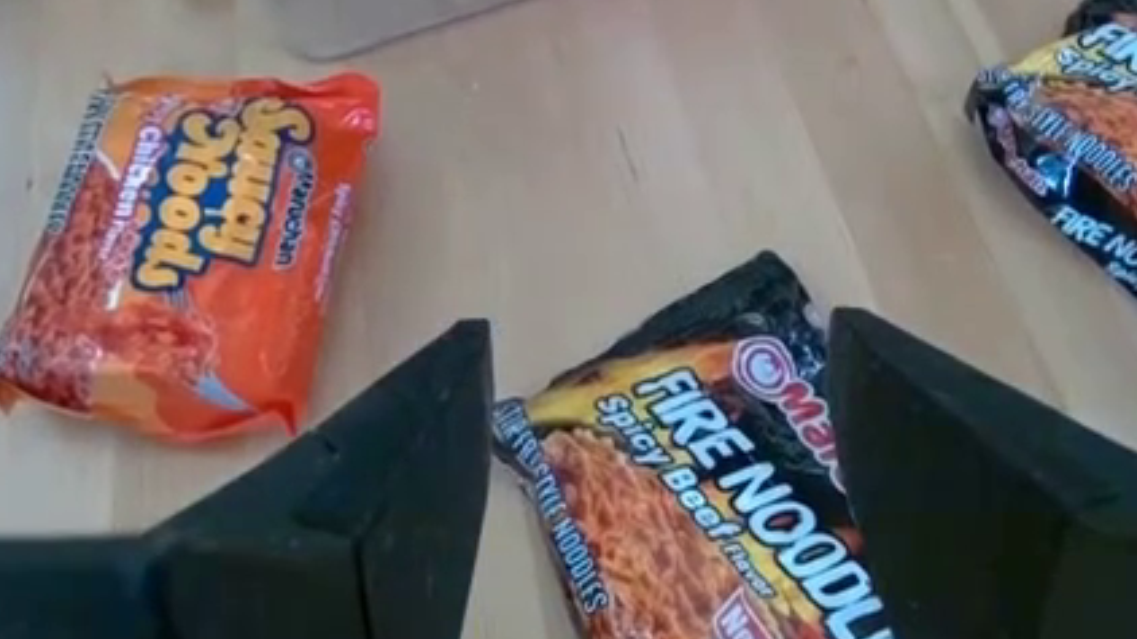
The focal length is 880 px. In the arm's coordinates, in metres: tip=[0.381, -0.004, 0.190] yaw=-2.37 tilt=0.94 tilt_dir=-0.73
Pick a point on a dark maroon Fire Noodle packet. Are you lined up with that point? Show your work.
Dark maroon Fire Noodle packet: pixel (715, 529)
Where the gripper would land if lowered straight down: (654, 599)
Offset right in the image ≈ 0.018 m
Offset up in the image ≈ 0.019 m
Image right, in the arm's axes = (cos(yaw), sin(yaw)) = (cos(-2.37), sin(-2.37)) = (-0.717, -0.697)
Image up, in the arm's axes = (-sin(yaw), cos(yaw)) = (0.697, -0.717)
Move = offset right * image right + offset up * image up = 0.018 * (-0.717, -0.697) + 0.019 * (0.697, -0.717) = (0.000, -0.026) m
Target = tip + move = (0.381, -0.004) + (0.000, -0.026) = (0.381, -0.030) m
Length of the move = sqrt(0.000^2 + (-0.026)^2) = 0.026 m
Lined up (within 0.02 m)? 0.026 >= 0.02, so no
